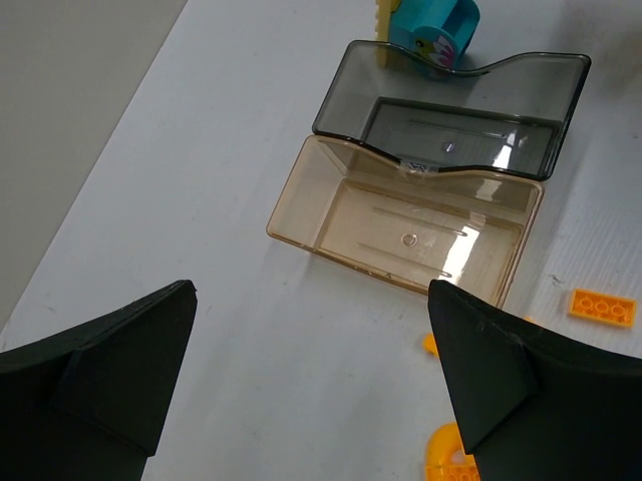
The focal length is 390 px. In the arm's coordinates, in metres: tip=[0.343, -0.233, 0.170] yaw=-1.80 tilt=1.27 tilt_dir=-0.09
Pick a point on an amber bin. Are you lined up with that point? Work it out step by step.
Amber bin: at (395, 222)
Going straight down, the gripper lands at: (407, 335)
Gap right in the image ≈ -0.002 m
Gap up in the image ≈ 0.086 m
Image right, in the arm's axes = (cos(yaw), sin(yaw)) = (cos(-1.80), sin(-1.80)) = (-0.227, -0.974)
Image up, in the arm's axes = (-sin(yaw), cos(yaw)) = (0.974, -0.227)
Move = gap right × image right + gap up × image up = -0.002 × (-0.227, -0.974) + 0.086 × (0.974, -0.227) = (0.084, -0.018) m
New position = tip + move = (0.343, -0.233) + (0.084, -0.018) = (0.427, -0.251) m
Distance to move = √(0.084² + (-0.018)²) = 0.086 m
Lined up (within 0.02 m)? 0.086 ≥ 0.02, so no
